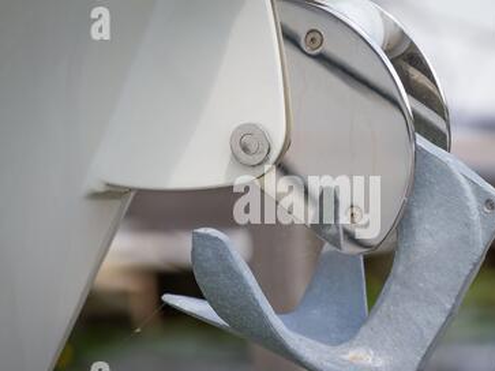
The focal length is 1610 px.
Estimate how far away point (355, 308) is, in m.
1.28
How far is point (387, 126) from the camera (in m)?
1.20
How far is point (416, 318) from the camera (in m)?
1.21
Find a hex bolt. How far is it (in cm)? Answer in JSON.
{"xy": [250, 145], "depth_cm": 119.4}
